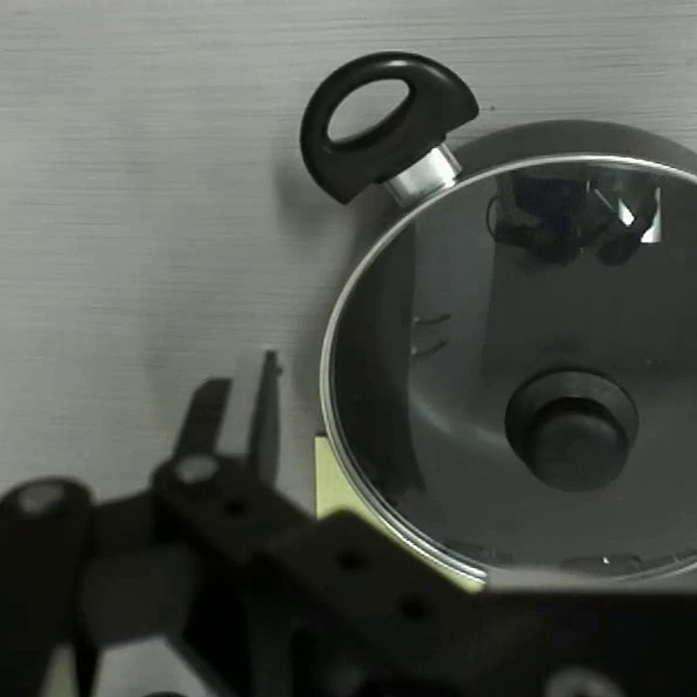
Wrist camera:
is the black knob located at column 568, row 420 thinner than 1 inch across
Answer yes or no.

No

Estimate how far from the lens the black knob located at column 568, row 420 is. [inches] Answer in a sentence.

Along the camera's viewing axis, the black knob located at column 568, row 420 is 15.4 inches out.

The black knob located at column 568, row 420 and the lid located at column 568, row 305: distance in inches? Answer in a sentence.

The distance of the black knob located at column 568, row 420 from the lid located at column 568, row 305 is about 3.8 inches.

